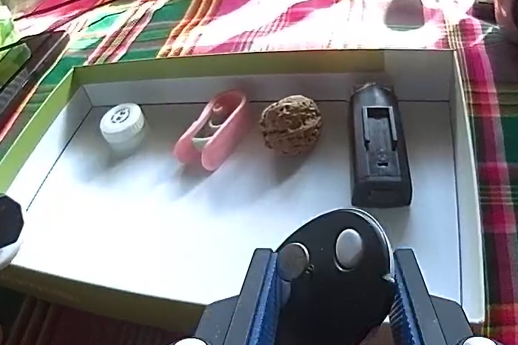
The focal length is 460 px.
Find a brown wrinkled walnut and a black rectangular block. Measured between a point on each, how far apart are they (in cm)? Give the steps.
Brown wrinkled walnut: at (290, 123), depth ≈ 21.7 cm
Black rectangular block: at (379, 150), depth ≈ 20.2 cm
Gap across the image ≈ 4.3 cm
Depth gap = 21.7 - 20.2 = 1.5 cm
Total distance = √(gap across the image² + depth gap²) = √(4.3² + 1.5²) = 4.6 cm
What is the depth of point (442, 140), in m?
0.229
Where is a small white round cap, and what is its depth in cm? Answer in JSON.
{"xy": [121, 123], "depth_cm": 24.2}
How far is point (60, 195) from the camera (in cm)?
23.3
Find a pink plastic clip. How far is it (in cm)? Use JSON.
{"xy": [214, 129], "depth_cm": 24.0}
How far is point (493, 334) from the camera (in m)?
0.159
